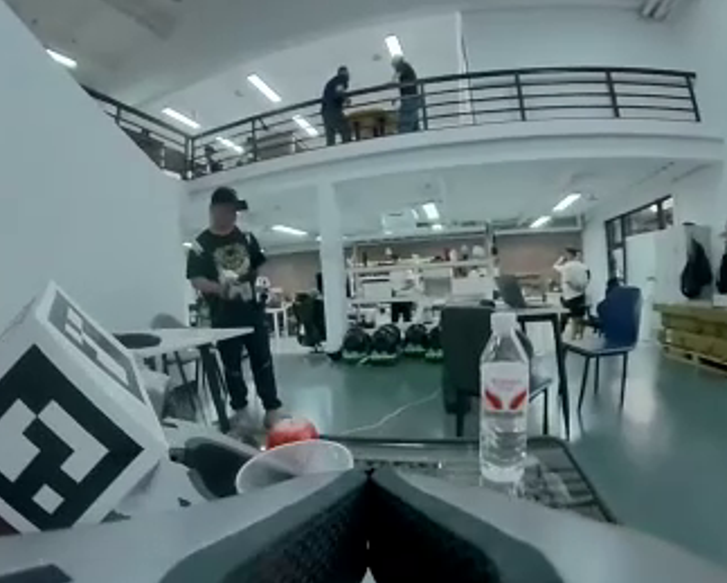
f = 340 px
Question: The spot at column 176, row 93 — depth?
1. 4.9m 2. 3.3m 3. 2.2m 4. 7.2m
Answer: 1

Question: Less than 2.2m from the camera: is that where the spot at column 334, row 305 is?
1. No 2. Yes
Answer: 1

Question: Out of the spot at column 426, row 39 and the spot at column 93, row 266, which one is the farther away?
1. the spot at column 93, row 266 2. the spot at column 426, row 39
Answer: 2

